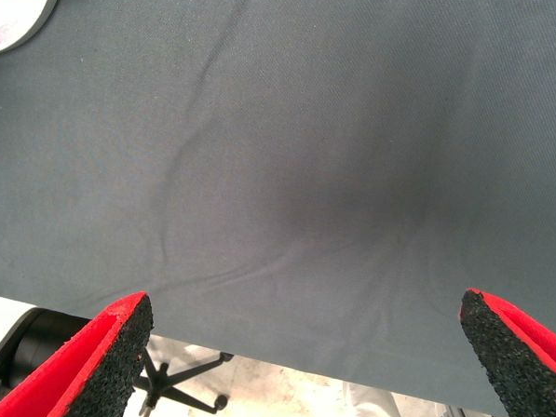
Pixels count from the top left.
In camera coordinates, pixel column 413, row 154 has a depth of 19.7 centimeters.
The distance from the camera to pixel column 323, row 216 is 21.9 centimeters.
Measured from the camera, pixel column 46, row 392 is 6.3 centimeters away.
In the real scene, pixel column 409, row 251 and pixel column 46, row 392 are separated by 20.7 centimeters, point to point.
From pixel column 133, row 221 to pixel column 323, row 216 it is 12.0 centimeters.
The distance from the camera to pixel column 409, row 251 is 22.8 centimeters.
Pixel column 205, row 209 has a depth from the camera of 22.1 centimeters.
Pixel column 205, row 209 and pixel column 303, row 306 are 10.0 centimeters apart.
